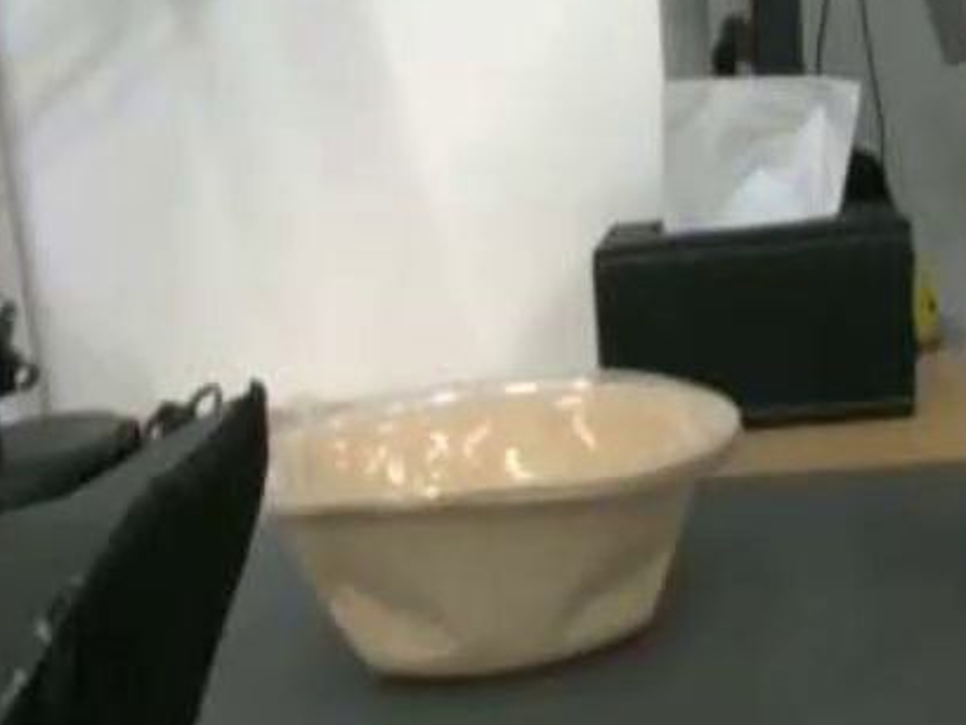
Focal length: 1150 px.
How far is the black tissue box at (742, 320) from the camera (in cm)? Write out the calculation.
True size ≈ 19.6 cm
Edges: (598, 332), (913, 307)
Size in pixels = √((913 - 598)² + (332 - 307)²) = 316 px
Depth = focal length · true size / size in pixels = 1150 · 19.6 / 316 = 71.3 cm
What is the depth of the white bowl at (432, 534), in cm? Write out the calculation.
True size ≈ 15.5 cm
Edges: (293, 548), (686, 509)
Size in pixels = √((686 - 293)² + (548 - 509)²) = 395 px
Depth = focal length · true size / size in pixels = 1150 · 15.5 / 395 = 45.1 cm
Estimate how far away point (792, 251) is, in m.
0.708
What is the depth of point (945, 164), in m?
2.868
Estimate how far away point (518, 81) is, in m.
0.864
